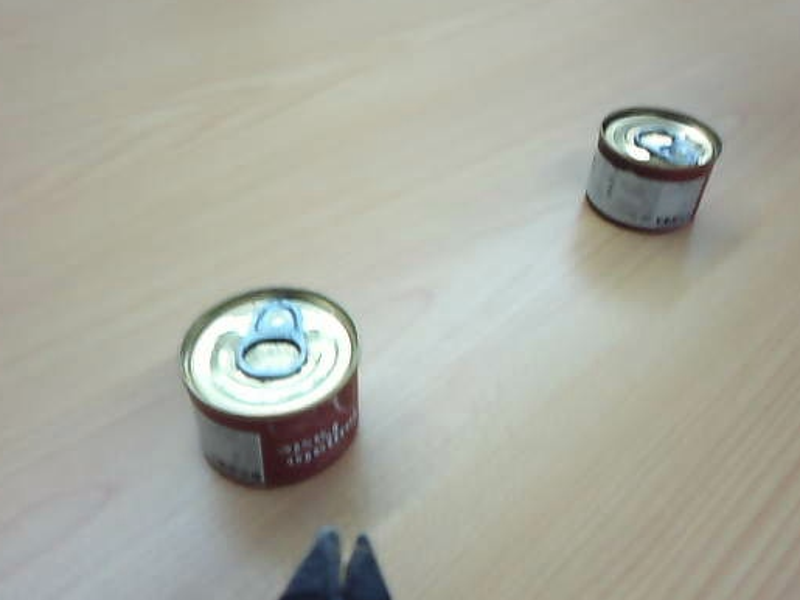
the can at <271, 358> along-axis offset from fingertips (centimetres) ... 11.2
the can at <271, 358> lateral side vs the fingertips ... left
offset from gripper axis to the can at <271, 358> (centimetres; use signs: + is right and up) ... -3.6, -4.7
